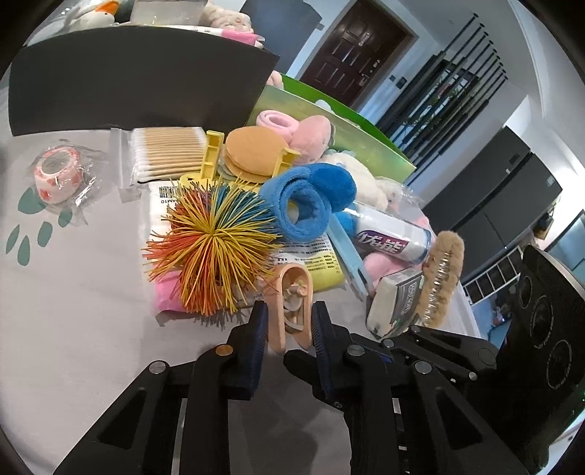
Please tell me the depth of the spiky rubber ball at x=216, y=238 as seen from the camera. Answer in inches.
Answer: 3.9 inches.
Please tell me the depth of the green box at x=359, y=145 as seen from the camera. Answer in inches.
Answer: 10.0 inches.
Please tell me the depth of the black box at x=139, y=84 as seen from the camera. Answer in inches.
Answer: 4.8 inches.
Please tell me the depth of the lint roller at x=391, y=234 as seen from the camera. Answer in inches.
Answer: 6.9 inches.
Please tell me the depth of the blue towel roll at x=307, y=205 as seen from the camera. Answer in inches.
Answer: 5.6 inches.
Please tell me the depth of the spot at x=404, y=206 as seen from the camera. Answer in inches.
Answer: 11.0 inches.
